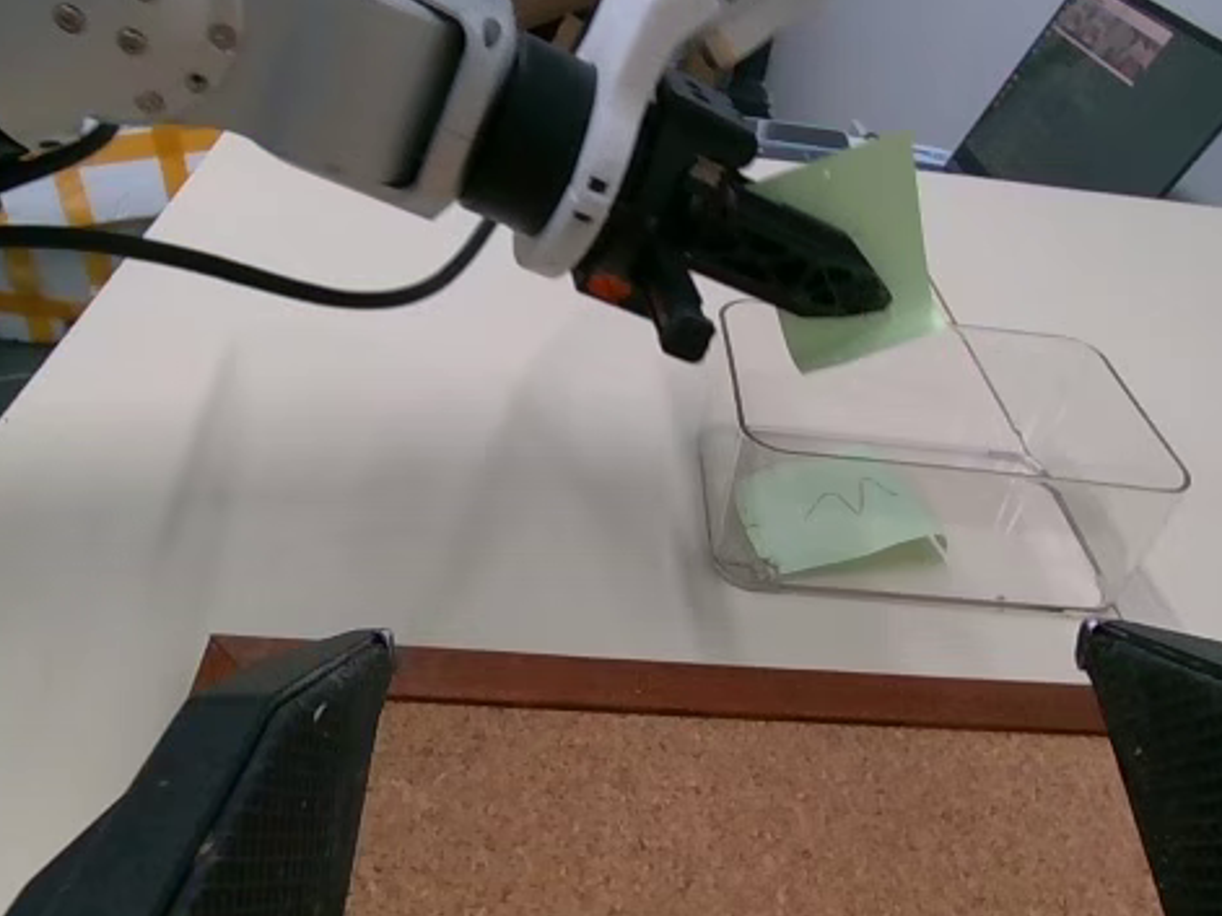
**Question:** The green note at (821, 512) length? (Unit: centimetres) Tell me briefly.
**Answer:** The overall length of the green note at (821, 512) works out to 6.1 centimetres.

